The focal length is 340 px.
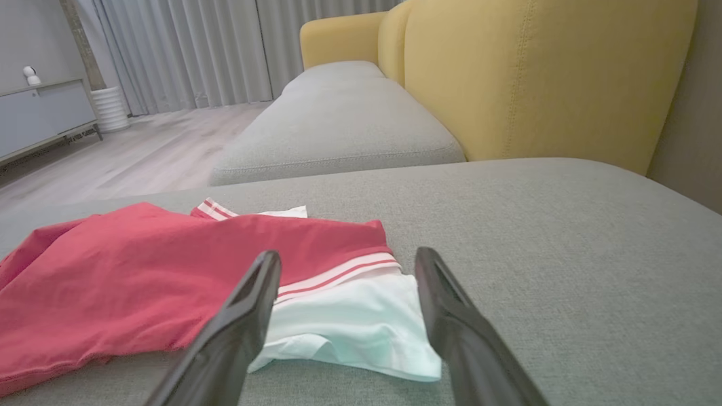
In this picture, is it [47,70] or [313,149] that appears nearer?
[313,149]

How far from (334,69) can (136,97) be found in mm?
2836

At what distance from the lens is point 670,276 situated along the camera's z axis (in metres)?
0.247

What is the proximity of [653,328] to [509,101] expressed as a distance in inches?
18.95

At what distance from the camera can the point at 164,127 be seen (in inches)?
117.31

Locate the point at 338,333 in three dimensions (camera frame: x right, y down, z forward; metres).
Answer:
(-0.013, 0.075, 0.187)

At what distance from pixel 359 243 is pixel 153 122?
3.771 metres

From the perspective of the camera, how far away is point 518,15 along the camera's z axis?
1.851 feet

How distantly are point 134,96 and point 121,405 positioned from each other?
4.435m

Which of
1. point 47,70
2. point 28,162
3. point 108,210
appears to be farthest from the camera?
point 47,70

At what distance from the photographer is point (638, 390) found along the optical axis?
0.171 m

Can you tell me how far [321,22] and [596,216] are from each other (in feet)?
9.521

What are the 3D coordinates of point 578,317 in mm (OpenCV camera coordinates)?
(142, 75, 217)

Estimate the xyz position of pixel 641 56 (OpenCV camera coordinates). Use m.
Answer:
(0.444, -0.233, 0.555)

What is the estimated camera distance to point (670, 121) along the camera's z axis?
2.037ft

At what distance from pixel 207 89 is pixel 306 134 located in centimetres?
350.8

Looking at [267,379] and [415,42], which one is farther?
[415,42]

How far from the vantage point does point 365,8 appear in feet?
11.480

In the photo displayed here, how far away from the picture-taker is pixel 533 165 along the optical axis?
47.4cm

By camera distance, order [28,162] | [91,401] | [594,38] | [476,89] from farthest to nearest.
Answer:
[28,162] > [476,89] > [594,38] > [91,401]

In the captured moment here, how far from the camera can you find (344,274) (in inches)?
9.24

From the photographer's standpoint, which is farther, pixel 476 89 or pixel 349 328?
pixel 476 89

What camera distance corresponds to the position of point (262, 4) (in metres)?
3.416
